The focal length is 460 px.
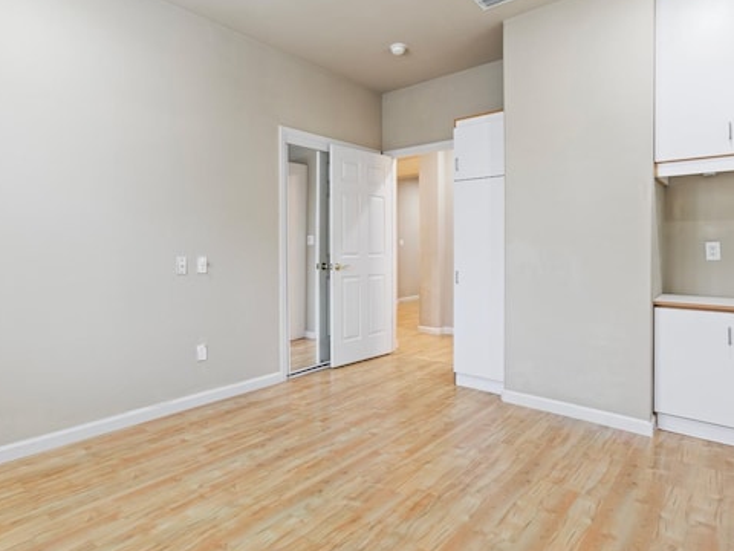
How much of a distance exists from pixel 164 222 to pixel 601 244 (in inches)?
119

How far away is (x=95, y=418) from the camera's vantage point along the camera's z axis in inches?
119

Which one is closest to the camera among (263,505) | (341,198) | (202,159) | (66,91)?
(263,505)

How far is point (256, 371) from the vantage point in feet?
13.0

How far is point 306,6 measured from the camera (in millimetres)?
3287

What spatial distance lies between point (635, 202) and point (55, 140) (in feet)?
11.8

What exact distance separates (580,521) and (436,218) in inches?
191

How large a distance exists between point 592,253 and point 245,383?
9.31ft

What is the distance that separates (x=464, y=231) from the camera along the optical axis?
154 inches

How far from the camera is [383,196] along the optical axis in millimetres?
5010

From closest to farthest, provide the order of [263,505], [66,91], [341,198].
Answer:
[263,505] < [66,91] < [341,198]

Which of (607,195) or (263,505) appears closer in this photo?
(263,505)

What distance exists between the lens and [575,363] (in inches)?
125

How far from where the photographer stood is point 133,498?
7.49 feet

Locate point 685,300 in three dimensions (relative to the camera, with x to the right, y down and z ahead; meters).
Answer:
(2.02, 0.16, 2.87)

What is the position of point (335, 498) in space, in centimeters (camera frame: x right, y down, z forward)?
(-14, 105, 224)

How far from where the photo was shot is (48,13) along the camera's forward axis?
273 centimetres

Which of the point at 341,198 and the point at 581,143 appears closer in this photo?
the point at 581,143

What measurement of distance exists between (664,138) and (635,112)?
0.24 meters

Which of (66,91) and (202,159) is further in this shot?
(202,159)

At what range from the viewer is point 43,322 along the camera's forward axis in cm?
279

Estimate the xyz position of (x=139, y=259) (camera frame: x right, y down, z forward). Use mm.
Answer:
(-1542, -114, 3198)

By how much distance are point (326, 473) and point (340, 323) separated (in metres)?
2.18
